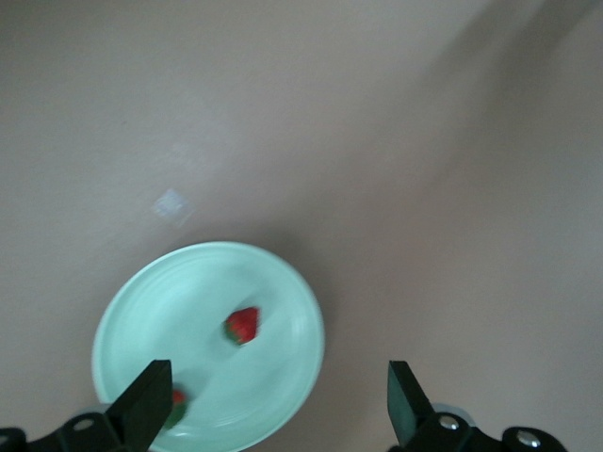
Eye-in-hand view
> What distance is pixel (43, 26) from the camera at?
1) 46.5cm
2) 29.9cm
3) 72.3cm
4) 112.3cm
2) 29.9cm
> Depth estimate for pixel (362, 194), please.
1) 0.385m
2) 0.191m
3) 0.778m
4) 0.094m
1) 0.385m
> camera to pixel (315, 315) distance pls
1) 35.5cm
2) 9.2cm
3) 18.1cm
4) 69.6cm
1) 35.5cm
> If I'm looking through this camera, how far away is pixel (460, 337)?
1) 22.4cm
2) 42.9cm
2) 42.9cm
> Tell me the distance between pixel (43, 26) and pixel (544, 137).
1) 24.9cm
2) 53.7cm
2) 53.7cm
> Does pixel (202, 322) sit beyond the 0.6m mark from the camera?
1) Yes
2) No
2) No
